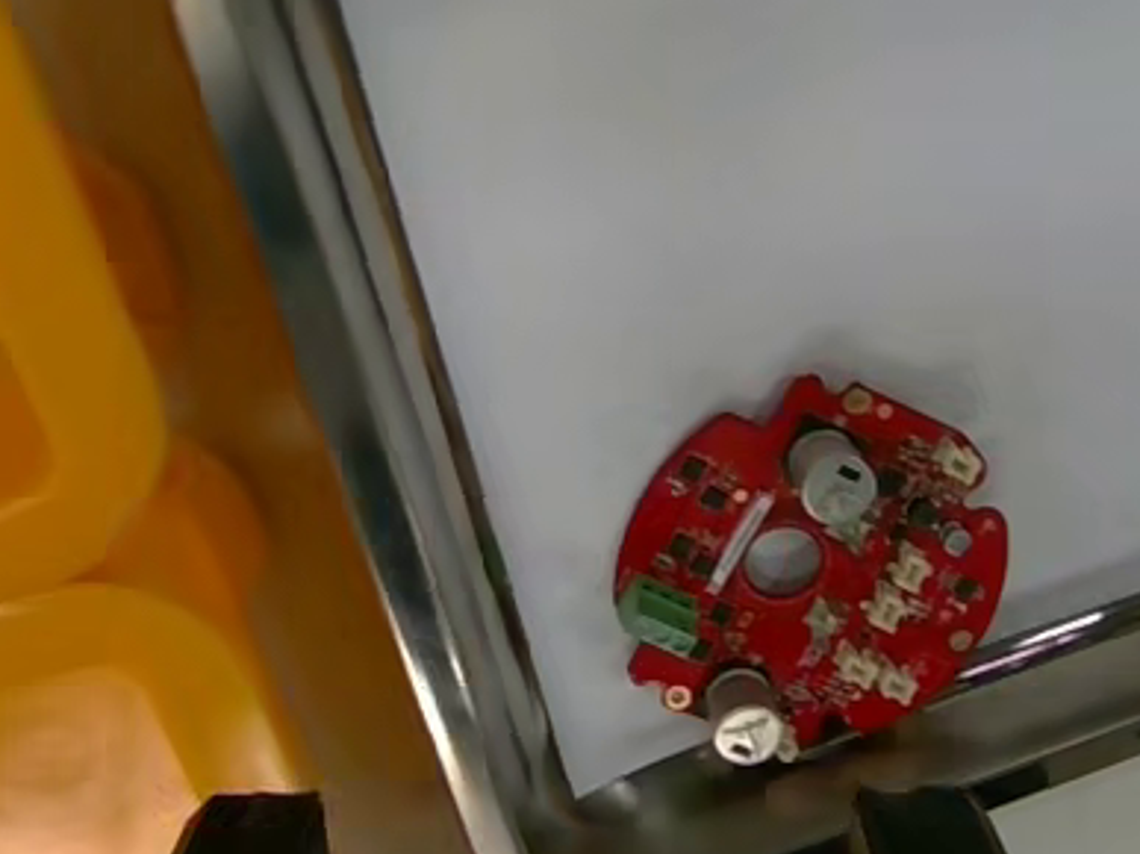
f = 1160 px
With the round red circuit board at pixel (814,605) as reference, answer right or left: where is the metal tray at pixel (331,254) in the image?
left
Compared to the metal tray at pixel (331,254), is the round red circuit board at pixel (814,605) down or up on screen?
down
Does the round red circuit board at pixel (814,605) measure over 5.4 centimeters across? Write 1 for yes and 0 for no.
1
